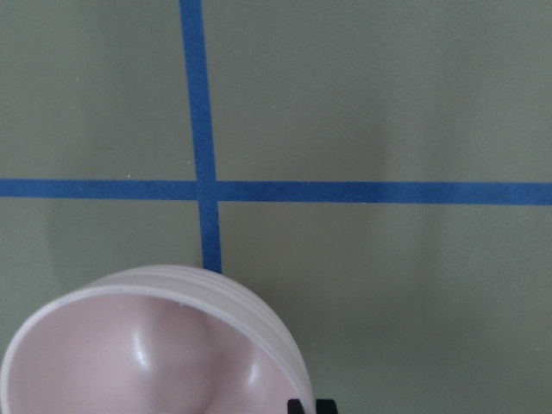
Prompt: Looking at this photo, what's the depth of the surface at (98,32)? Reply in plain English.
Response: It's roughly 19.7 cm from the lens.

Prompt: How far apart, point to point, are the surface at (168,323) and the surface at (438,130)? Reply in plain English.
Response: Estimated: 15.9 cm.

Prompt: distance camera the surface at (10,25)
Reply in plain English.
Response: Somewhere near 20.6 cm.

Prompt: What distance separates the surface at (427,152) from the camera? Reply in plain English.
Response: It's about 18.4 cm away.

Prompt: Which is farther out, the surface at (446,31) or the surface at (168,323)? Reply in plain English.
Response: The surface at (168,323), I'd say.

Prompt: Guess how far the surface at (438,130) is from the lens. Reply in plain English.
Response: The camera is 18.1 cm from the surface at (438,130).

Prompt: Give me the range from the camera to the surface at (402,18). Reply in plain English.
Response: Looks like 17.5 cm.

